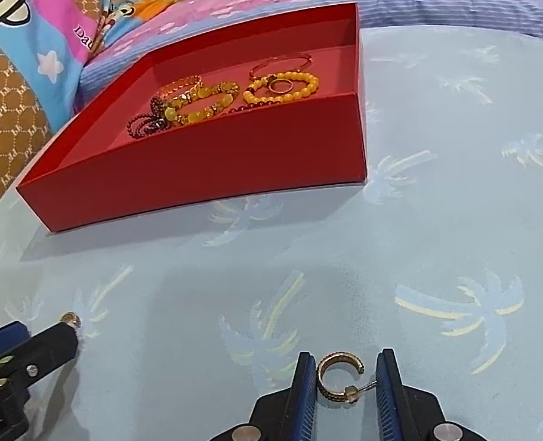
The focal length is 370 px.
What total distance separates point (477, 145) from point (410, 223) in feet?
0.248

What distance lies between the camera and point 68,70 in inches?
20.36

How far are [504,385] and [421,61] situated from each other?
0.278m

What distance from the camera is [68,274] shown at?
21.3 centimetres

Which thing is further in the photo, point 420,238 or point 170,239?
point 170,239

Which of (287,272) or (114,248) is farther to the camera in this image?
(114,248)

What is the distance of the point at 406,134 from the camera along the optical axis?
20.7cm

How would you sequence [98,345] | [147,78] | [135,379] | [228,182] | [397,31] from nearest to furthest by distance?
[135,379], [98,345], [228,182], [397,31], [147,78]

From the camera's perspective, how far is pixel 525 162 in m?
0.166

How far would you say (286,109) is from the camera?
0.528 feet

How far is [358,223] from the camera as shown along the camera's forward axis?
16.7 centimetres

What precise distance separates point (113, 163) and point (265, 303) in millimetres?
120

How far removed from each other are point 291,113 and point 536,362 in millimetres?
142

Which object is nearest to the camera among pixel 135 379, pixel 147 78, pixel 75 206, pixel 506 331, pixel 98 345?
pixel 506 331

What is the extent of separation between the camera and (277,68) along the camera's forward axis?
0.344 m

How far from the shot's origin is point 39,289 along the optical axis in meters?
0.215

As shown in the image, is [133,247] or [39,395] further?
[133,247]

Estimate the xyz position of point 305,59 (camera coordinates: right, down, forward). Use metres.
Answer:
(0.027, -0.161, 0.342)

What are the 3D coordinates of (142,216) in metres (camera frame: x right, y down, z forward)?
(-0.082, -0.005, 0.226)

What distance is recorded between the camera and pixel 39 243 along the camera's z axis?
10.11 inches

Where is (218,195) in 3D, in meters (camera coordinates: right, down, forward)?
(-0.030, -0.014, 0.206)

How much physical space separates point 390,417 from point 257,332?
0.234 feet
